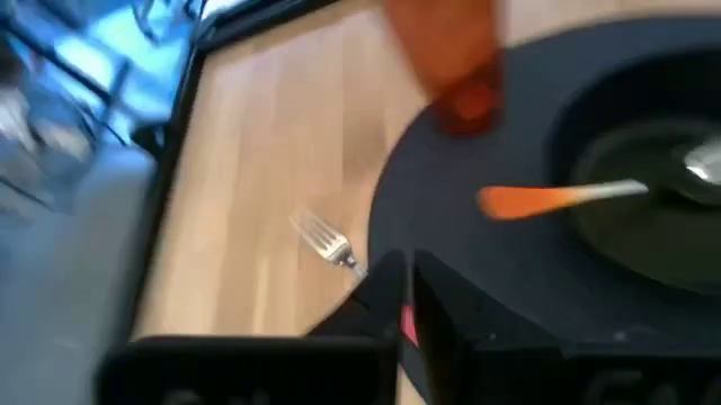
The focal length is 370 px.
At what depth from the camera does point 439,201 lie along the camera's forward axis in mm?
315

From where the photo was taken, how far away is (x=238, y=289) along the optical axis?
14.43 inches

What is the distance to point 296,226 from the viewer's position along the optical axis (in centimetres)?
37.0

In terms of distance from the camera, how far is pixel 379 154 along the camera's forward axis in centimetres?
36.8

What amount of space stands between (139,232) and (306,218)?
237 millimetres

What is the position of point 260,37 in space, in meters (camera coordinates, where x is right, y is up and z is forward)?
(-0.159, 0.260, 0.560)

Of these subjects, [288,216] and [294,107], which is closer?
[288,216]

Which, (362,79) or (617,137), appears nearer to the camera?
(617,137)

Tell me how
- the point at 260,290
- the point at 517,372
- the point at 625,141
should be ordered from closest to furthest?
the point at 517,372, the point at 625,141, the point at 260,290

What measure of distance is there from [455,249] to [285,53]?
38.3 cm

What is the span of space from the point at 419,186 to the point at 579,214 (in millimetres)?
128

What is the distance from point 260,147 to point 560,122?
327mm

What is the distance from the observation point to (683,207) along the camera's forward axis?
0.235 m

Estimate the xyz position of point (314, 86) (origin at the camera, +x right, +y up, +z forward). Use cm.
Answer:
(-6.1, 15.0, 45.5)

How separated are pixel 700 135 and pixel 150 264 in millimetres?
536

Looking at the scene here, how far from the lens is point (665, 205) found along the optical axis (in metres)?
0.238

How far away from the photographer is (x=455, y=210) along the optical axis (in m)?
0.305

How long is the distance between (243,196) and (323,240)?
0.430 feet

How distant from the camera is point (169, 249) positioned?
0.434 m

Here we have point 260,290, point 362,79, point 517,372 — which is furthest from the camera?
point 362,79

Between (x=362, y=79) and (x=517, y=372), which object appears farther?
(x=362, y=79)

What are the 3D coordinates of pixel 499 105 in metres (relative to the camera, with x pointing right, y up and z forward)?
(0.122, 0.091, 0.327)

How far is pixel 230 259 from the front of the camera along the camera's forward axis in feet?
1.275
